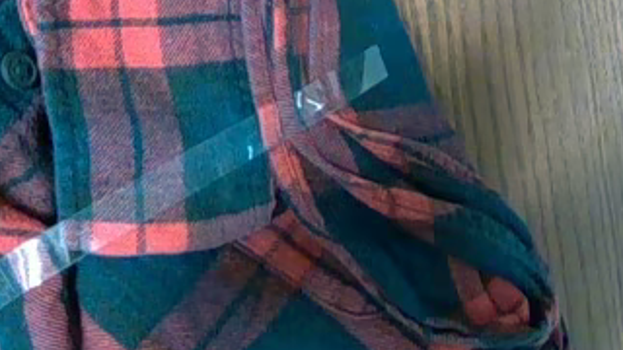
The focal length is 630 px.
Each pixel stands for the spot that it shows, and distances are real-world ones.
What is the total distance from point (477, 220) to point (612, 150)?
0.111 meters

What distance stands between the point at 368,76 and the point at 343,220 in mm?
52

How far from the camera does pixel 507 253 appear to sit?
237 millimetres

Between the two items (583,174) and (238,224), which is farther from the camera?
(583,174)

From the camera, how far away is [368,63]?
22.6 cm

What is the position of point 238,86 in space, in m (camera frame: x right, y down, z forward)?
(-0.023, -0.028, 0.200)

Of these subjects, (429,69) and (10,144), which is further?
(429,69)

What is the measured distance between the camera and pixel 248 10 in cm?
19.7

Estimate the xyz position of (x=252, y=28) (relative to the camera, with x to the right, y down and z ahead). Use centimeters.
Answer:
(-1.9, -4.6, 19.8)

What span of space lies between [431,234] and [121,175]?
108mm

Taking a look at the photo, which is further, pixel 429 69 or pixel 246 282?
pixel 429 69

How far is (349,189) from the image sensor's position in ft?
0.705

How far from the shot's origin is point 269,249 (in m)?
0.211

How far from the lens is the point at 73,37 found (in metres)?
0.182

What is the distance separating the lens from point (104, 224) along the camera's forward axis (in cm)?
18.4

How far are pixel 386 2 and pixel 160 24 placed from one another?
0.087 meters

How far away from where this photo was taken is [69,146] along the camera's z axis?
0.587ft
